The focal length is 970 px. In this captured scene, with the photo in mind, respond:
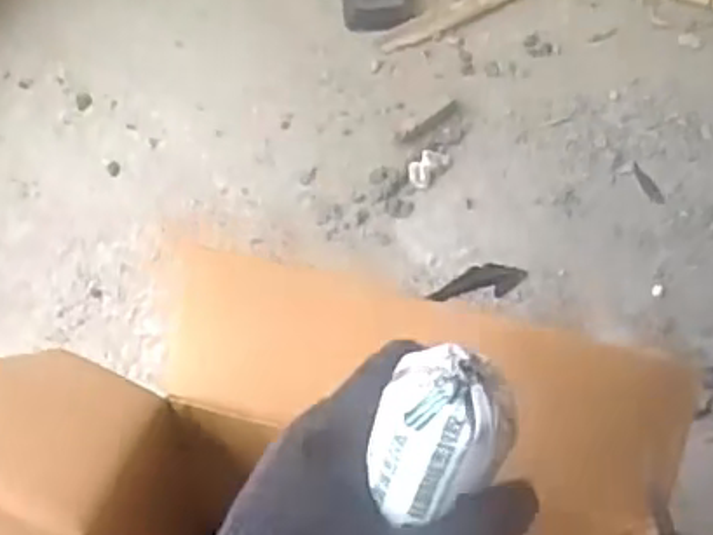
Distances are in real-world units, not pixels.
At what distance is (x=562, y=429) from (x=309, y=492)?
278 millimetres

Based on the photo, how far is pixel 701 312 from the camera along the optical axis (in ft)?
2.962

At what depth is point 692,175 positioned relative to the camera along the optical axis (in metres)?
0.989

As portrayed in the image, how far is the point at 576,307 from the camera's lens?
911 millimetres

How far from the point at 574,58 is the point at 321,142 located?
30.1cm

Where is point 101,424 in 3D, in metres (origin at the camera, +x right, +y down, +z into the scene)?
(-0.148, 0.091, 0.572)

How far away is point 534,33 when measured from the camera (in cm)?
107.5

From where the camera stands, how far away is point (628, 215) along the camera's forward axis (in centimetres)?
96.3

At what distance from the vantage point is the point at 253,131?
1.000 m

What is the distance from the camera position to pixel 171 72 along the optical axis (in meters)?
1.046

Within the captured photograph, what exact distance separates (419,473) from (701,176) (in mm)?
741

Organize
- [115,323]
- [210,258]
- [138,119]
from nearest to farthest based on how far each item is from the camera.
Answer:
[210,258] → [115,323] → [138,119]

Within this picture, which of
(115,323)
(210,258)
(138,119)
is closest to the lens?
(210,258)

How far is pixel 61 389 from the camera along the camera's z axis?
1.856 feet

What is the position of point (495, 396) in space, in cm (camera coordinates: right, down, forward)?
(4.9, 4.5, 34.5)

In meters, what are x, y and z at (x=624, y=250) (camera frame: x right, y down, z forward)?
(0.261, -0.017, 0.943)

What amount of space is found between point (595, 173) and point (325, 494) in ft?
2.323

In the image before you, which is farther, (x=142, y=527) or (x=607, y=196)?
(x=607, y=196)

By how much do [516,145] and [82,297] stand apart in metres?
0.457

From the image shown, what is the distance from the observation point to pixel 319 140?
998 millimetres

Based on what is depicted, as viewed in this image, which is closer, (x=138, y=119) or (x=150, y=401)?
(x=150, y=401)

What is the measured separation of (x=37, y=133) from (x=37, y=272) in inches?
6.51

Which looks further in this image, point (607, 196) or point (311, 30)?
point (311, 30)
